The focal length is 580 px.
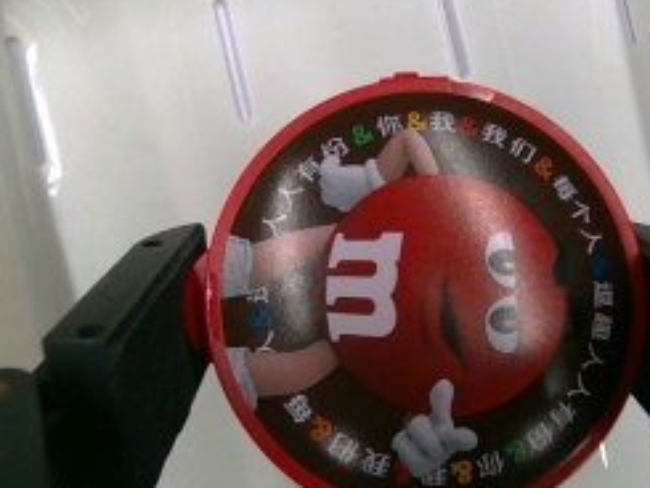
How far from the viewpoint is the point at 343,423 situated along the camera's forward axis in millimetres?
81

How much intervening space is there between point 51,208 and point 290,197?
10.4cm

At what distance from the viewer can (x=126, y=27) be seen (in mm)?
160

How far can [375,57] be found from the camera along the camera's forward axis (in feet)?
0.55

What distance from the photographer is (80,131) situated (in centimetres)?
16.0

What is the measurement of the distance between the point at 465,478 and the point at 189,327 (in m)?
0.04

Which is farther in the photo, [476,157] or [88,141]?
[88,141]

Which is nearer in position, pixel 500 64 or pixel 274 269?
pixel 274 269

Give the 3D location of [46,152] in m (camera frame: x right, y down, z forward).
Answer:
(-0.075, -0.025, 0.159)

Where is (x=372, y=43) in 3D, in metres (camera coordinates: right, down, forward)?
(0.014, -0.059, 0.166)

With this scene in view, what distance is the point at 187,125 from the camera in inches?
6.38

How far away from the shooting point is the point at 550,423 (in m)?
0.08

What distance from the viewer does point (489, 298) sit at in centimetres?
8.0

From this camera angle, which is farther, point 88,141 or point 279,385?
point 88,141

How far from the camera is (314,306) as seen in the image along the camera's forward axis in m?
0.08

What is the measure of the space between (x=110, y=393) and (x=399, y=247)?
4.0 centimetres

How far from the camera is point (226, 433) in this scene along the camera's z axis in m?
0.16

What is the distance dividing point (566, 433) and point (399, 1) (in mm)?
132

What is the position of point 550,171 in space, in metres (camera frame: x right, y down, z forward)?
(0.032, -0.010, 0.079)

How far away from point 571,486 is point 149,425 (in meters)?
0.14
